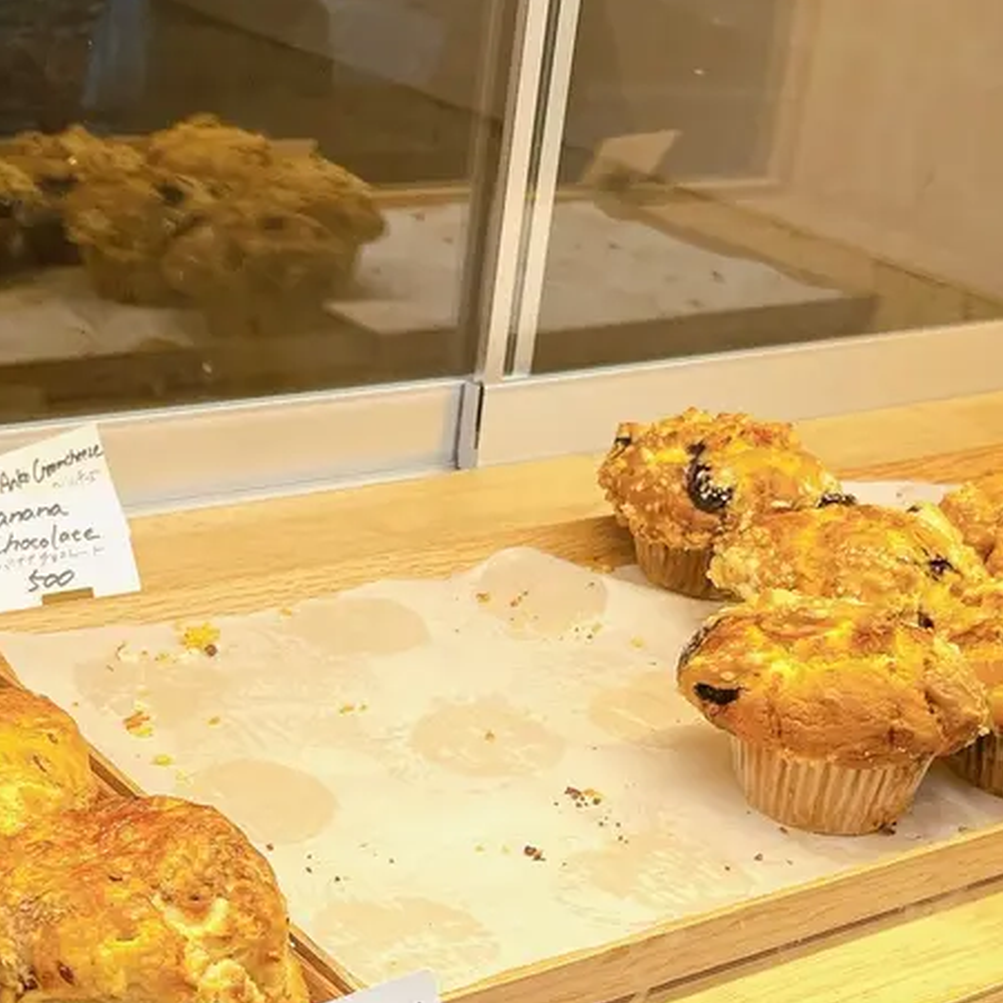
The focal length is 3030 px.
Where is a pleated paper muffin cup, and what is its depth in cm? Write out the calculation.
Position in the image: (823, 788)
Endpoints: (732, 775), (915, 797)
Apparent size = sqrt((915 - 732)**2 + (797 - 775)**2) = 184 px
Actual size ~ 5.4 cm
Distance = focal length * actual size / apparent size = 3030 * 5.4 / 184 = 88.9 cm
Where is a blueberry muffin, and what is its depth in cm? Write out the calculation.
Position in the image: (832, 706)
Endpoints: (677, 672), (979, 735)
Apparent size = sqrt((979 - 677)**2 + (735 - 672)**2) = 309 px
Actual size ~ 9.0 cm
Distance = focal length * actual size / apparent size = 3030 * 9.0 / 309 = 88.3 cm
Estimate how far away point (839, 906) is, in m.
0.841
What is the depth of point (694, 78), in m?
1.197
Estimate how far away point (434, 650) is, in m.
0.972
